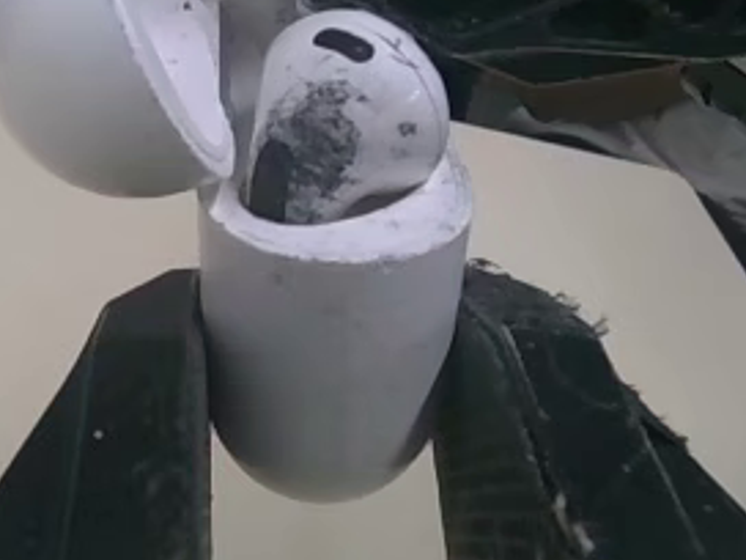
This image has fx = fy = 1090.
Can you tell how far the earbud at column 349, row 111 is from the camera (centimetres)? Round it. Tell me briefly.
7 cm from the camera.
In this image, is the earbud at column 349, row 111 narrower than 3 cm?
Yes.
